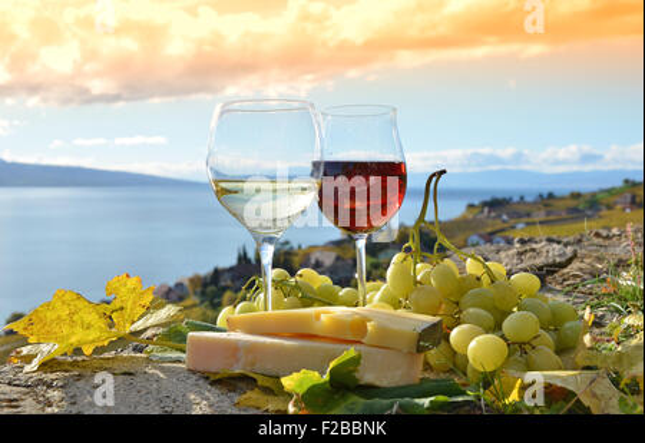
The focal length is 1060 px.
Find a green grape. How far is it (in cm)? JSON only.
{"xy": [521, 327], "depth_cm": 67.7}
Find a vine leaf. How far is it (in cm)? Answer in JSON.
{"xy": [85, 320], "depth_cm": 71.9}
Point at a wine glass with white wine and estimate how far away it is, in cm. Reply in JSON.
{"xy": [264, 168], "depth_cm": 70.1}
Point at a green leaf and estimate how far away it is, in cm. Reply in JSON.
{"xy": [367, 397], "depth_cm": 62.8}
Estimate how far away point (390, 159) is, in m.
0.80
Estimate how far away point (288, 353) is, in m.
0.67
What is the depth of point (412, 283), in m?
0.74
